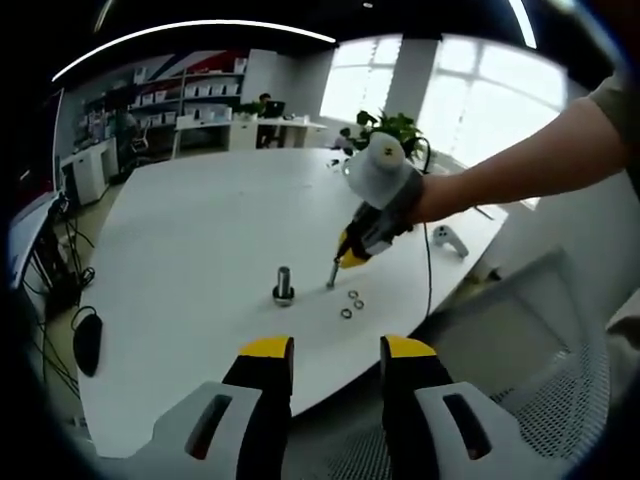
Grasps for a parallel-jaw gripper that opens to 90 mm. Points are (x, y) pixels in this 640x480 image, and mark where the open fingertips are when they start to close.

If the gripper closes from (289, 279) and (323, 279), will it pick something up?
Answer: No

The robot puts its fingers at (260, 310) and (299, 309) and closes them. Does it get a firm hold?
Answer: No

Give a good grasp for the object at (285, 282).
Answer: [[268, 290], [299, 282]]

